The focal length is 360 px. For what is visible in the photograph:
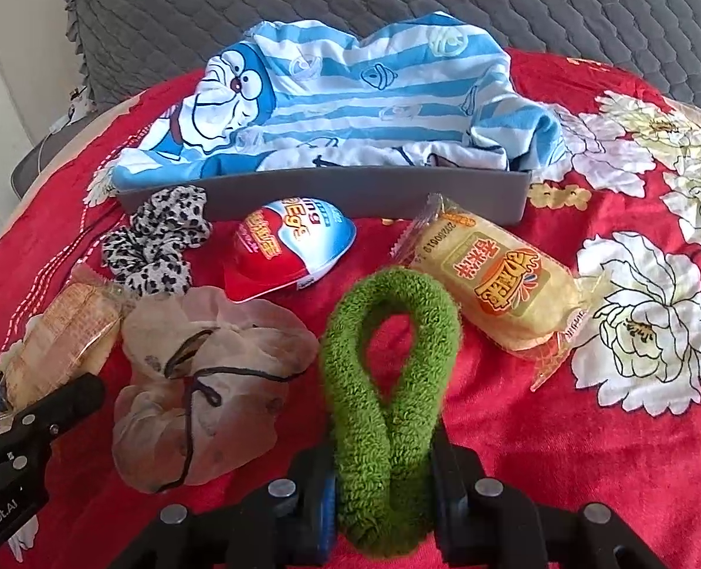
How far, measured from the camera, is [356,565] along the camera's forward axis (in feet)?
0.31

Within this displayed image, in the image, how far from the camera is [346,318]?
4.78 inches

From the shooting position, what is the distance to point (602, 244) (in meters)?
0.16

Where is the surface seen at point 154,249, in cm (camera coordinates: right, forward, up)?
(-12.2, 20.0, 2.5)

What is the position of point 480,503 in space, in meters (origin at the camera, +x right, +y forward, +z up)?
(0.027, 0.063, -0.047)

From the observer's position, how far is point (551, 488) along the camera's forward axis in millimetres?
102

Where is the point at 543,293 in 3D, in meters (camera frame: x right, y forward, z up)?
(0.076, 0.129, -0.002)

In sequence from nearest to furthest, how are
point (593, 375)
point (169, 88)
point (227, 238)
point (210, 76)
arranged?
1. point (593, 375)
2. point (227, 238)
3. point (210, 76)
4. point (169, 88)

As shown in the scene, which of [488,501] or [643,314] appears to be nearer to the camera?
[488,501]

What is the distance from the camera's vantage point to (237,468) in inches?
5.07

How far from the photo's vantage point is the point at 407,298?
0.381 ft

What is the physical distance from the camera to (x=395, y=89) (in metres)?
0.33

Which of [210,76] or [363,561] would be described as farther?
[210,76]

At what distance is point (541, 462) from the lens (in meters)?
0.11

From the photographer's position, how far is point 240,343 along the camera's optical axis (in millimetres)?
129

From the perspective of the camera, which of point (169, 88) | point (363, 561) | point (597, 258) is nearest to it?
point (363, 561)

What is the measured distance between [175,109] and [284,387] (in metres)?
0.29

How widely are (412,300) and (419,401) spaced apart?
0.03 m

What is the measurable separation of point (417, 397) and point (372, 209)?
5.42 inches

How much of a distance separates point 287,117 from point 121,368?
269mm

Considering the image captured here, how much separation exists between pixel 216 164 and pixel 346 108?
0.15 meters

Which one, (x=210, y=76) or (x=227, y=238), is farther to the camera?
(x=210, y=76)

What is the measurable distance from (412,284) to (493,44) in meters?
0.29
